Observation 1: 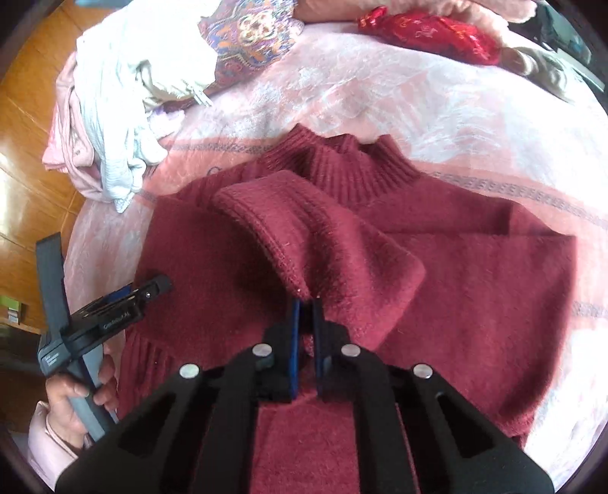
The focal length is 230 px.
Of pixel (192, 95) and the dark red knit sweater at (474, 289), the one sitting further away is pixel (192, 95).
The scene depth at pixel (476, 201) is 0.155 meters.
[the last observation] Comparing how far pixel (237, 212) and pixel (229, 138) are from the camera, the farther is pixel (229, 138).
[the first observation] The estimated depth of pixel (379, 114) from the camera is 0.239 meters.
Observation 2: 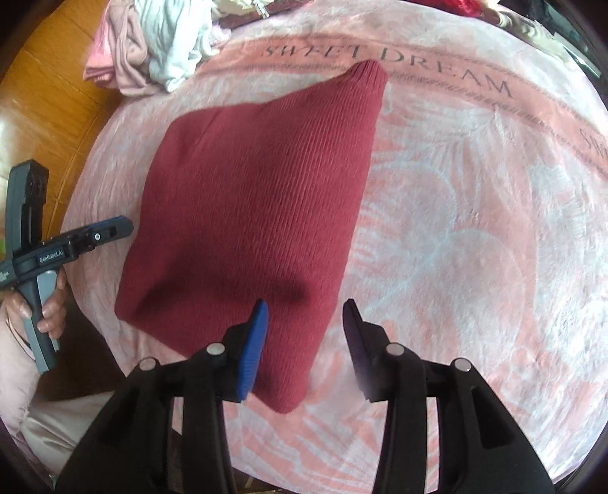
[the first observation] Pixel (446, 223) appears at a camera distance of 0.161 meters.
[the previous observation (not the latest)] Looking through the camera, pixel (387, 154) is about 0.196 meters away.
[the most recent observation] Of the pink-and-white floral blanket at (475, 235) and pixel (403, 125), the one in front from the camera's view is the pink-and-white floral blanket at (475, 235).
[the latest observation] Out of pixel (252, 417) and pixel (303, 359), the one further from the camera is pixel (252, 417).
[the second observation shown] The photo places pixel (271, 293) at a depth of 0.153 meters.
